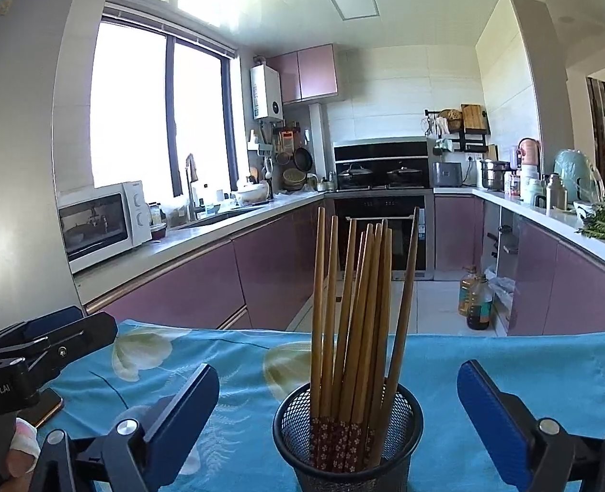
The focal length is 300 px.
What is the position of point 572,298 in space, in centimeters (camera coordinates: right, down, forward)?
(77.0, 12.2, 57.0)

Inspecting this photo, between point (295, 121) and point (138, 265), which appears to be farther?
point (295, 121)

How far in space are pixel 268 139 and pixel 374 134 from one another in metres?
1.013

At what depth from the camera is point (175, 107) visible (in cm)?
175.6

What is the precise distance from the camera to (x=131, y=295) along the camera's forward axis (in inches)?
28.41

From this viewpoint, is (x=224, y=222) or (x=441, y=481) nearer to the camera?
(x=441, y=481)

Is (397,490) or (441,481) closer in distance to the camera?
(397,490)

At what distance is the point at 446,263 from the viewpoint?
222.7 centimetres

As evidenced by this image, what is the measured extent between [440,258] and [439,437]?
7.475 ft

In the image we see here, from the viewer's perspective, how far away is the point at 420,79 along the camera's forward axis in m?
2.378

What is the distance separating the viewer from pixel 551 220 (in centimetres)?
71.0

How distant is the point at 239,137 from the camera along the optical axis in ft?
7.736

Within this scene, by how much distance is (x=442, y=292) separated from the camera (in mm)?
2069

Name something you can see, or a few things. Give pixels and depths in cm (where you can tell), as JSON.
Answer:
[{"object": "phone", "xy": [45, 407]}, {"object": "blue flowered tablecloth", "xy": [549, 384], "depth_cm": 21.0}]

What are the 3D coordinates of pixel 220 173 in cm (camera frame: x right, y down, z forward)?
(-68.3, -60.6, 233.6)

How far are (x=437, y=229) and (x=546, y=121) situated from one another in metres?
1.251

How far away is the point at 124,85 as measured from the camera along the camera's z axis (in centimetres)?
129.3

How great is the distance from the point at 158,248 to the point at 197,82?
1699mm
